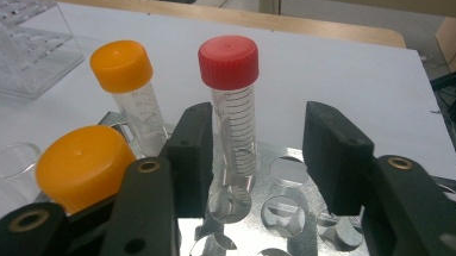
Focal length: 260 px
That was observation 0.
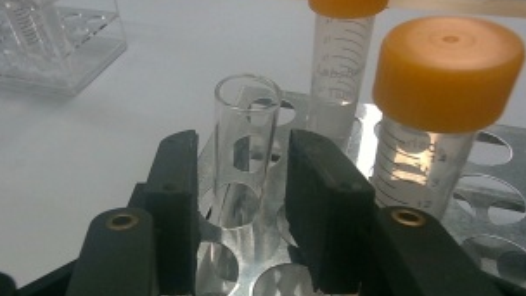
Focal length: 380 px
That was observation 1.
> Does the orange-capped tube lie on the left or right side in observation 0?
Left
